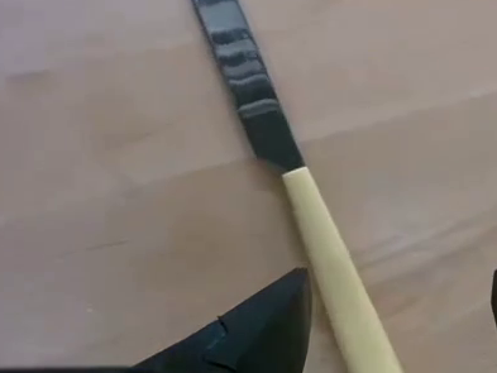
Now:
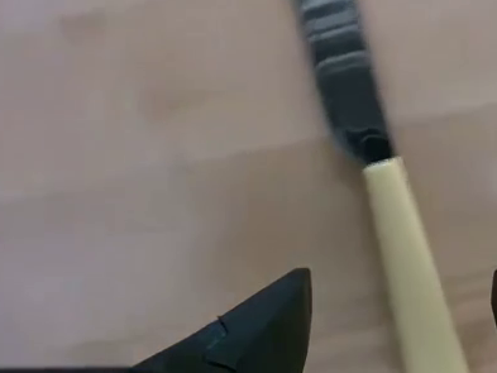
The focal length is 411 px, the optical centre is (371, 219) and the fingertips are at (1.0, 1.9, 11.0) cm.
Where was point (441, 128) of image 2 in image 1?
[334, 142]
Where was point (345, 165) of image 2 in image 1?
[266, 173]
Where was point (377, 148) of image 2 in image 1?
[289, 160]
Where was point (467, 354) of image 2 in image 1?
[380, 318]
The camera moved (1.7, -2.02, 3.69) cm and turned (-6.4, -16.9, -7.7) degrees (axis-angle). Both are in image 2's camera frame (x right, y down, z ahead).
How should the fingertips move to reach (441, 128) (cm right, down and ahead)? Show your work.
In image 1: (334, 142)
Lens distortion: small
Corrected for the turn = (334, 142) rotated by (6.4, 16.9, 7.7) degrees = (472, 95)
Disparity in y = 95 − 128 = -33 px
Pixels from centre = 95 − 219 = -124 px
Depth = (focal length × move down − pixels from centre × move ahead) / disparity = (411 × (-2.02) − (-124) × 3.69) / (-33) = (-830.22 − (-457.56)) / (-33) = -372.66 / (-33) = 11.3 cm
Right of the camera = (x − centre x) × depth / focal length = (441 − 371) × 11.3 / 411 = 1.9 cm
Down from the camera = (y − centre y) × depth / focal length = (128 − 219) × 11.3 / 411 = -2.5 cm
From the fingertips = (right, down, depth) − fingertips = (1.9, -2.5, 11.3) − (1.0, 1.9, 11.0) = (0.9, -4.4, 0.3) cm
Would the fingertips close on that exact spot? no
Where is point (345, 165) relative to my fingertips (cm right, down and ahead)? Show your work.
In image 1: (266, 173)
Lens distortion: small
Corrected for the turn = (266, 173) rotated by (6.4, 16.9, 7.7) degrees = (398, 122)
Disparity in x = 398 − 345 = 53 px
Pixels from centre = 398 − 371 = 27 px
Depth = (focal length × move right − pixels from centre × move ahead) / disparity = (411 × 1.7 − 27 × 3.69) / 53 = (698.7 − 99.63) / 53 = 599.07 / 53 = 11.3 cm
Right of the camera = (x − centre x) × depth / focal length = (345 − 371) × 11.3 / 411 = -0.7 cm
Down from the camera = (y − centre y) × depth / focal length = (165 − 219) × 11.3 / 411 = -1.5 cm
From the fingertips = (right, down, depth) − fingertips = (-0.7, -1.5, 11.3) − (1.0, 1.9, 11.0) = (-1.7, -3.4, 0.3) cm
Would the fingertips close on that exact spot? no
